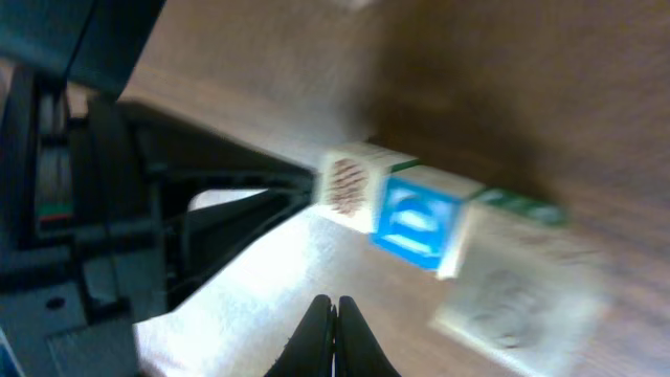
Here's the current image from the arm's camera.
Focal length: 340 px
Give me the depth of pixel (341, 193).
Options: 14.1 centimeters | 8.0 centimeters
14.1 centimeters
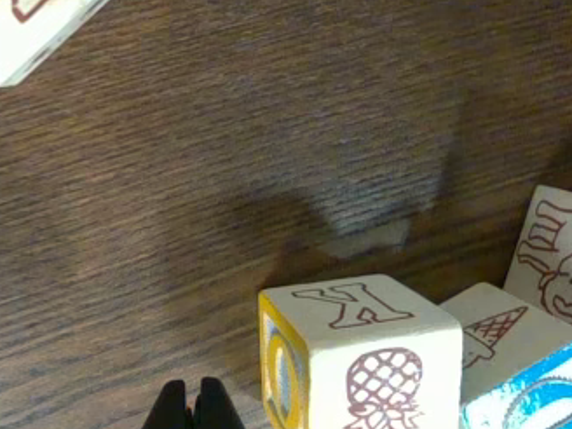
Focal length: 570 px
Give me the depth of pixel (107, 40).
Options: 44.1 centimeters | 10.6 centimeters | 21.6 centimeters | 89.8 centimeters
10.6 centimeters
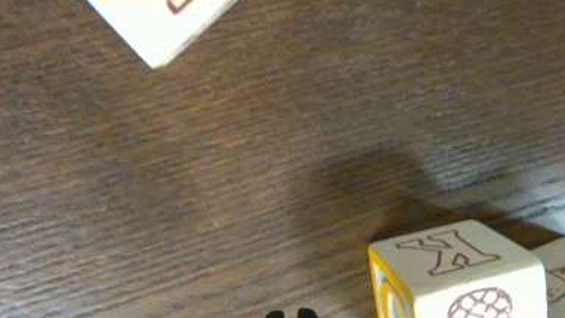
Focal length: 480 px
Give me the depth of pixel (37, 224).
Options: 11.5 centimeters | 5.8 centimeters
11.5 centimeters
